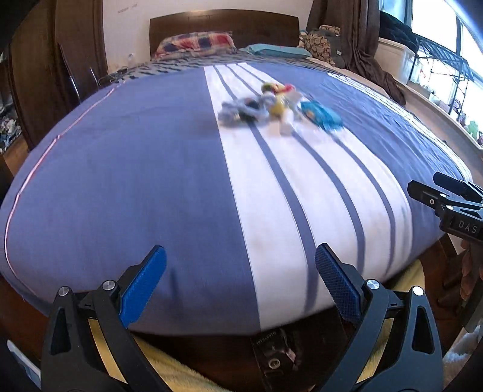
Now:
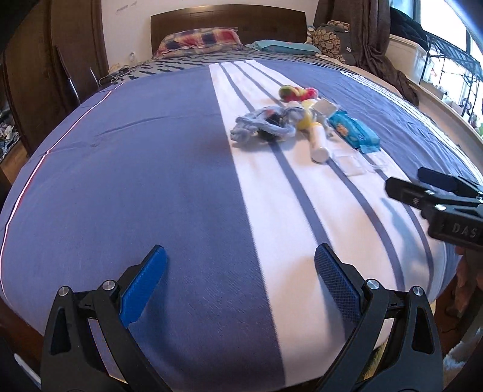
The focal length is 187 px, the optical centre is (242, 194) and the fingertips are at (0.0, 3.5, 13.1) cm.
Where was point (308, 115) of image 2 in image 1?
[281, 103]
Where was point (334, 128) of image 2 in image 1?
[304, 113]
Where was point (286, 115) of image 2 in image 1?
[261, 102]
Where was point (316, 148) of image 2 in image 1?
[283, 124]
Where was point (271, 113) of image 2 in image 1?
[250, 100]
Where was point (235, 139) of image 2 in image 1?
[221, 120]
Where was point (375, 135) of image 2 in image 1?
[339, 118]
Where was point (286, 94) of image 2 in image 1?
[267, 89]
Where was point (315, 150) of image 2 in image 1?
[282, 126]
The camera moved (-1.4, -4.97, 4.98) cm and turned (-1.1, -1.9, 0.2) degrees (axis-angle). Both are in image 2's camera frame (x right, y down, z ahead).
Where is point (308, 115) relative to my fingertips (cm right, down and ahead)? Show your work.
Same point in image 1: (281, 103)
Lens distortion: too large to triangulate
Depth ≈ 21.0 cm
Right of the camera ≈ 8.4 cm
Down from the camera ≈ -10.1 cm
From the fingertips = (right, down, depth) − fingertips = (8.4, -10.1, 21.0) − (0.0, 3.5, 13.1) = (8.4, -13.6, 7.9) cm
Would the fingertips close on that exact spot? no
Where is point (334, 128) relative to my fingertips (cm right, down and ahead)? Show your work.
Same point in image 1: (304, 113)
Lens distortion: too large to triangulate
Depth ≈ 23.2 cm
Right of the camera ≈ 13.3 cm
Down from the camera ≈ -9.5 cm
From the fingertips = (right, down, depth) − fingertips = (13.3, -9.5, 23.2) − (0.0, 3.5, 13.1) = (13.3, -13.0, 10.1) cm
Would the fingertips close on that exact spot? no
